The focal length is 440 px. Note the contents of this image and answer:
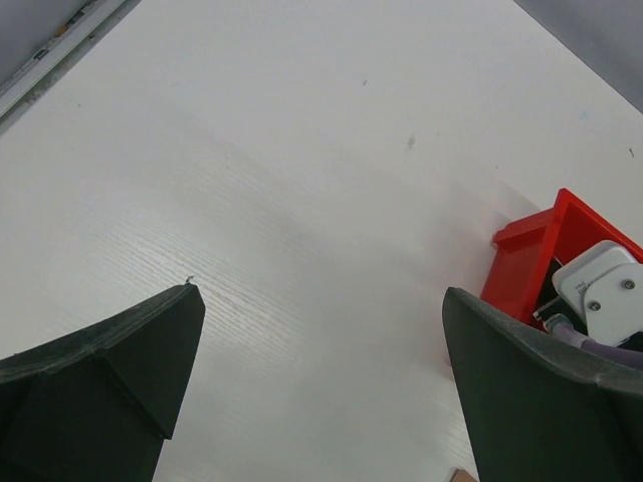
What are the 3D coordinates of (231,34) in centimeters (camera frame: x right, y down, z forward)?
(-7.9, -18.1, 38.5)

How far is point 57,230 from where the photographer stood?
306mm

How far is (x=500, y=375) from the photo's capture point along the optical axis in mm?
94

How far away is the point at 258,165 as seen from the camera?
366 millimetres

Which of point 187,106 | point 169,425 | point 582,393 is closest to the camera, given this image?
point 582,393

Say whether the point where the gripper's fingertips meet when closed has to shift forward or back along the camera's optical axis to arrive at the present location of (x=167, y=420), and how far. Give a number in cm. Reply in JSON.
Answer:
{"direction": "back", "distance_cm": 2.9}

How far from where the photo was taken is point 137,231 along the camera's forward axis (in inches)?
12.71

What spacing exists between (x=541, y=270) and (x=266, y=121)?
26.0 cm

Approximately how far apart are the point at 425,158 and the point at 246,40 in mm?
197

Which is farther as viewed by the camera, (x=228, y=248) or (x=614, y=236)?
(x=614, y=236)

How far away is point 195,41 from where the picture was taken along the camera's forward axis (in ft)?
1.219

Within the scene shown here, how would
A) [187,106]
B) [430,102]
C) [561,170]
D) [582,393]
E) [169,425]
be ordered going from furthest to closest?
[561,170] → [430,102] → [187,106] → [169,425] → [582,393]

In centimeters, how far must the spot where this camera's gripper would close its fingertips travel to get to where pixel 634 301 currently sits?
18.1

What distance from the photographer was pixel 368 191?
1.296ft

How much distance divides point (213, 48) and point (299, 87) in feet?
0.262

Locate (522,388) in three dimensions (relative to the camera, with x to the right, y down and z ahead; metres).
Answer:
(0.039, 0.029, 0.083)

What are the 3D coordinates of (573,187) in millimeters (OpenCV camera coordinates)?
(287, -61, 486)

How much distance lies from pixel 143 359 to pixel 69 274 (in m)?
0.235

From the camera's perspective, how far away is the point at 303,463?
12.72 inches

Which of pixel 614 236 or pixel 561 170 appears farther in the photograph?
pixel 561 170

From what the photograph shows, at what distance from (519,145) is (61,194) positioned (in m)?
0.439

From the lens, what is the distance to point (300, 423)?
32.9 centimetres

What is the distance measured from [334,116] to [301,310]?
17.9 centimetres

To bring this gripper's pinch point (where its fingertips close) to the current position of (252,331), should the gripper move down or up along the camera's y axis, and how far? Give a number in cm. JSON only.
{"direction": "down", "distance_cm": 5.1}

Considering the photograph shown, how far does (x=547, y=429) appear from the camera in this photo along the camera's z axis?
7.3cm

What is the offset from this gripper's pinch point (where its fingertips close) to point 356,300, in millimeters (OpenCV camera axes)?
(30, 32, 217)

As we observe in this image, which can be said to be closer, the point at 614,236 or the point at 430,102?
the point at 614,236
